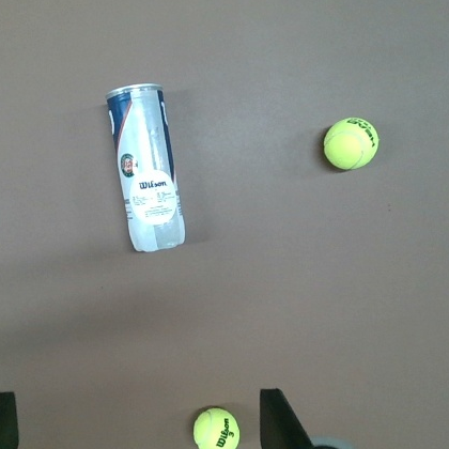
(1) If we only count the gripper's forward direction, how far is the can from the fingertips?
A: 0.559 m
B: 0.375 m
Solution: B: 0.375 m
